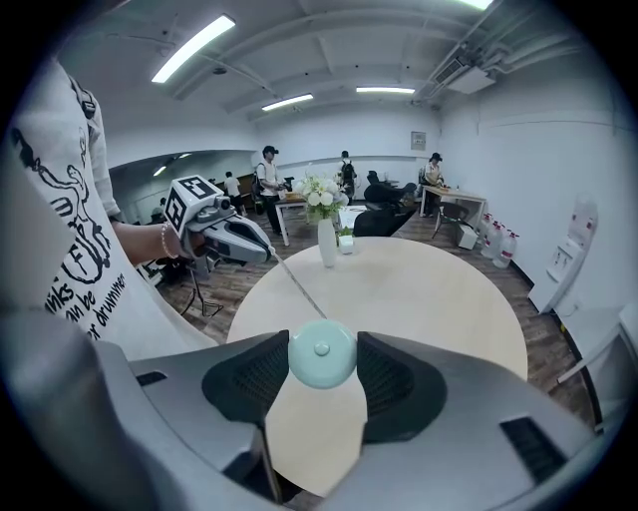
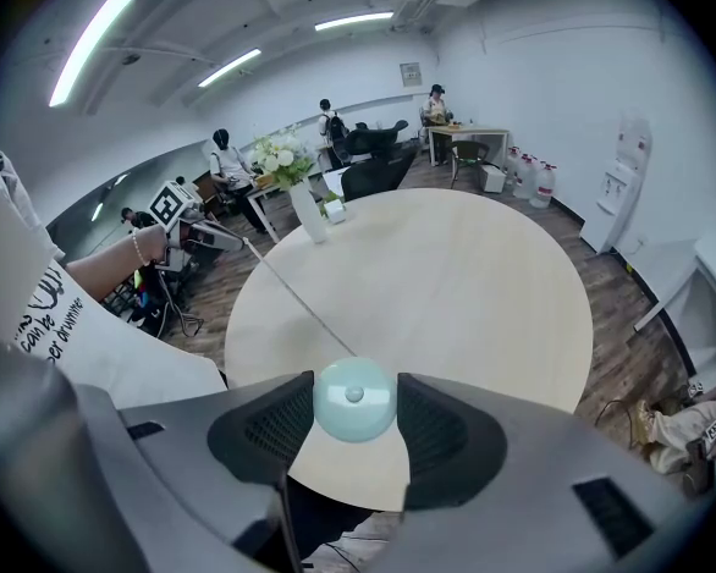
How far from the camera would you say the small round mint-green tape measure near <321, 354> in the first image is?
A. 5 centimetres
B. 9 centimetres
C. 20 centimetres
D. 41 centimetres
B.
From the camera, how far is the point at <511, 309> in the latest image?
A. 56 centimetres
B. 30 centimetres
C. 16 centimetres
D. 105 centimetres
B.
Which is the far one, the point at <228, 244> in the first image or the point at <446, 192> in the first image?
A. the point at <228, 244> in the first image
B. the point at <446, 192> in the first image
B.
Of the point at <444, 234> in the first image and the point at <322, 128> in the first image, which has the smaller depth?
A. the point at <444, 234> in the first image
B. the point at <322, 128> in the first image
A.
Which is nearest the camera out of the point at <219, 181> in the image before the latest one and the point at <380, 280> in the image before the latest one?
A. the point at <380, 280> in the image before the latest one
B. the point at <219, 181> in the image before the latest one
A.
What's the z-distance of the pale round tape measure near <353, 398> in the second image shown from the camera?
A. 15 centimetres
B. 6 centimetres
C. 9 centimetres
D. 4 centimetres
C.
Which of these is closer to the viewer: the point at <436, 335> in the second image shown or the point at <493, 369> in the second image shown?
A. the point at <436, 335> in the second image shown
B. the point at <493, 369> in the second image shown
B.
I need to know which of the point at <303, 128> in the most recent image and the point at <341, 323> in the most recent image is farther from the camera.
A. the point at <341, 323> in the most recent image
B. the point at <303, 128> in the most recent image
B.
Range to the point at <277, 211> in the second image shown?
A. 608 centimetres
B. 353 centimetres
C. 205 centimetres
B.
